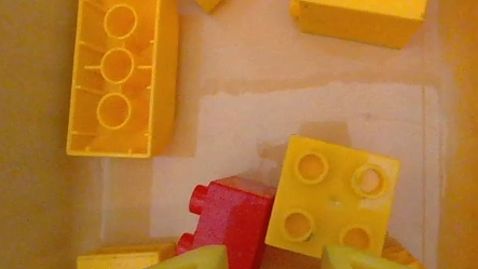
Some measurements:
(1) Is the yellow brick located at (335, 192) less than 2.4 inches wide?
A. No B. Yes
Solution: B.
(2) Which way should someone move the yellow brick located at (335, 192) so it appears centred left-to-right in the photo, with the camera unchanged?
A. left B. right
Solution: A.
